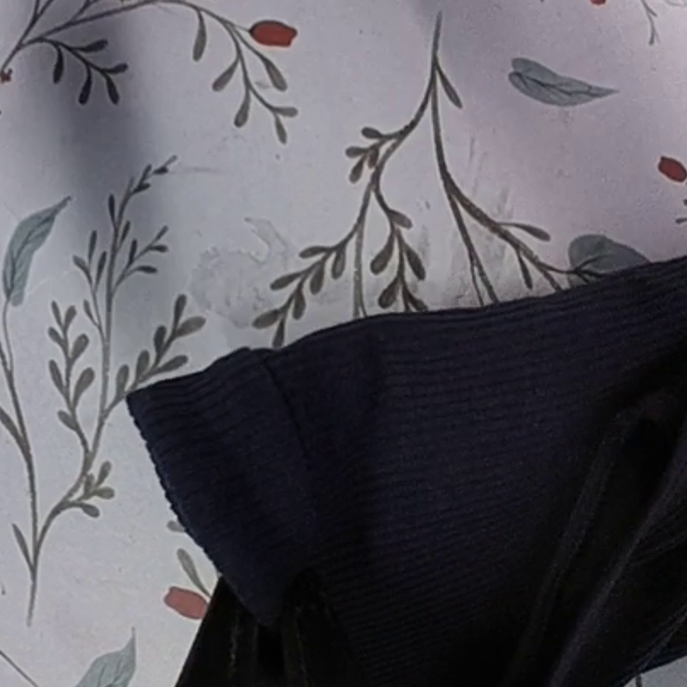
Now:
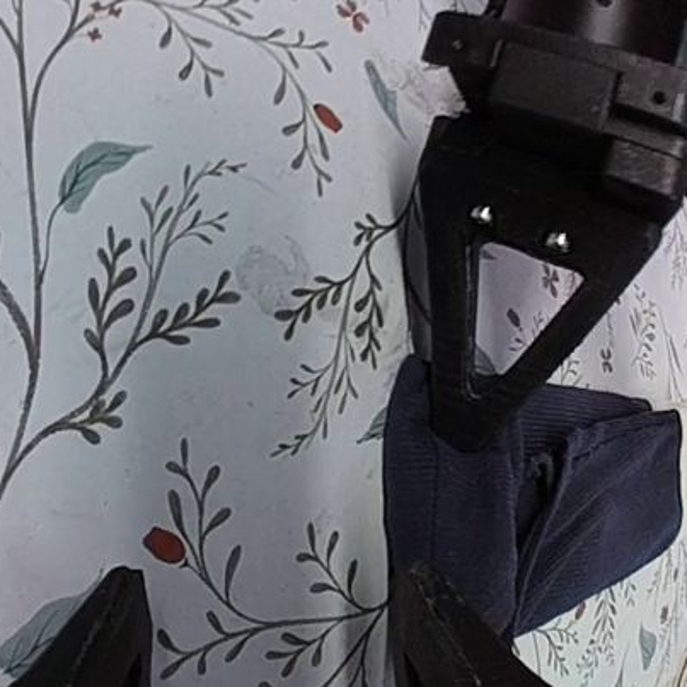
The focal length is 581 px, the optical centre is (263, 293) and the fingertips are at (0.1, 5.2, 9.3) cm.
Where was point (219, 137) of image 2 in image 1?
[137, 142]
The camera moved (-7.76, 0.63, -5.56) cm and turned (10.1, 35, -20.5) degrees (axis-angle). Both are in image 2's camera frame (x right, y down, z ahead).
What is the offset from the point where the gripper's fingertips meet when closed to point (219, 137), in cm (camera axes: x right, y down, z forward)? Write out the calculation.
Same point in image 1: (137, 142)
Lens distortion: small
Corrected for the turn = (137, 142) rotated by (-10.1, -35, 20.5) degrees = (-257, 90)
Shift in x = -257 - 219 = -476 px
Pixels from centre = -257 - 263 = -520 px
Depth = (focal length * move right - pixels from centre * move ahead) / shift = (581 * (-7.76) - (-520) * (-5.56)) / (-476) = (-4508.56 - 2891.2) / (-476) = -7399.76 / (-476) = 15.5 cm
Right of the camera = (x - centre x) * depth / focal length = (219 - 263) * 15.5 / 581 = -1.2 cm
Down from the camera = (y - centre y) * depth / focal length = (137 - 293) * 15.5 / 581 = -4.2 cm
Offset = (right, down, depth) - fingertips = (-1.2, -4.2, 15.5) - (0.1, 5.2, 9.3) = (-1.3, -9.4, 6.2) cm
Would the fingertips close on that exact spot? no
